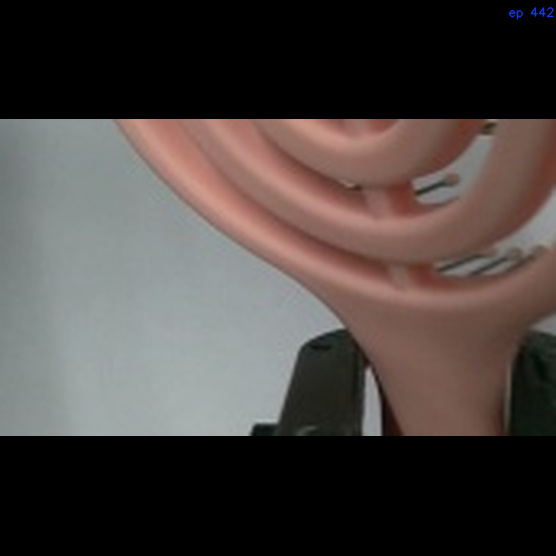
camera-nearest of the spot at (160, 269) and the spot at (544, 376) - The spot at (544, 376).
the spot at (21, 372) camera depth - 26.8 centimeters.
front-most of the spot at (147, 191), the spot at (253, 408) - The spot at (253, 408).
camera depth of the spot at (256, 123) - 7.6 centimeters.
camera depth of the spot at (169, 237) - 29.6 centimeters.
